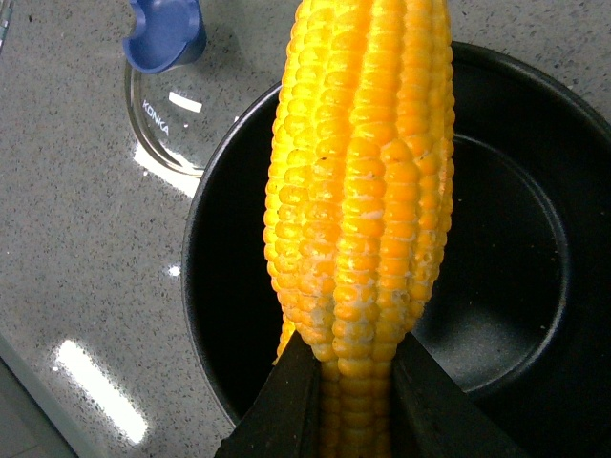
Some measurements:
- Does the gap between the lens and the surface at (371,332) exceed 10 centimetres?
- no
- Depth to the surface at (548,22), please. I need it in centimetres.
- About 17.9 centimetres.
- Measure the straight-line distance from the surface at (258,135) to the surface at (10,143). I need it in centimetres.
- Close to 36.7 centimetres.
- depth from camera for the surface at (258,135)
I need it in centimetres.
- About 16.2 centimetres from the camera.
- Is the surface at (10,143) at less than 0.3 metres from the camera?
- no
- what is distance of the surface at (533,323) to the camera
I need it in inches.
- 7.1 inches.
